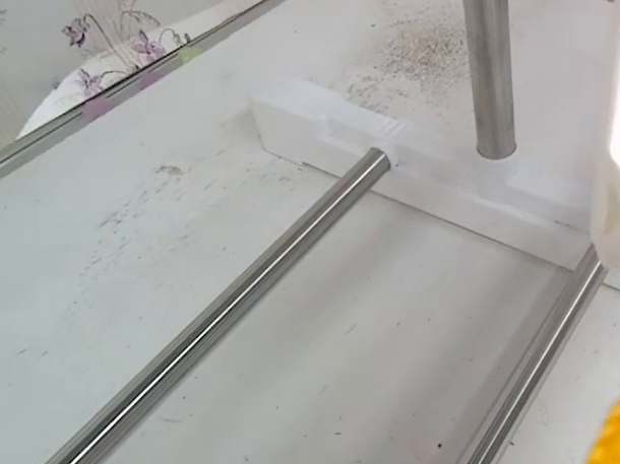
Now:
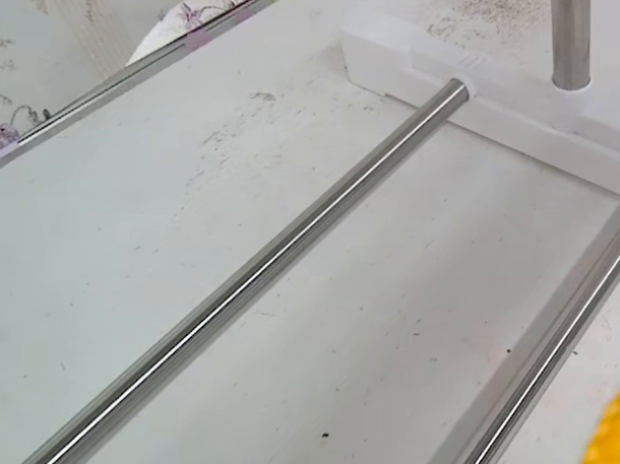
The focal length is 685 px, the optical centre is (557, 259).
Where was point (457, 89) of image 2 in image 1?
[378, 159]
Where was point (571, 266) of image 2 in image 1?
[505, 345]
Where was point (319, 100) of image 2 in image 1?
[231, 171]
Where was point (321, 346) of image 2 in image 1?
[232, 454]
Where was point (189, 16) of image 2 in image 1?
[88, 83]
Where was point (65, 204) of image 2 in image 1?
out of view
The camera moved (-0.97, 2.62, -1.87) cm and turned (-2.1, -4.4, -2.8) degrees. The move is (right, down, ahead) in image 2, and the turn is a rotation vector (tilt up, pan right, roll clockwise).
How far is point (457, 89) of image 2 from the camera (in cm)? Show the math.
Same point in image 1: (378, 159)
Lens distortion: small, but non-square pixels can throw off triangulation
Depth by eye ≈ 45.8 cm
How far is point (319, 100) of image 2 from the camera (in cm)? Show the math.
Same point in image 1: (231, 171)
Lens distortion: small, but non-square pixels can throw off triangulation
Depth by eye ≈ 51.0 cm
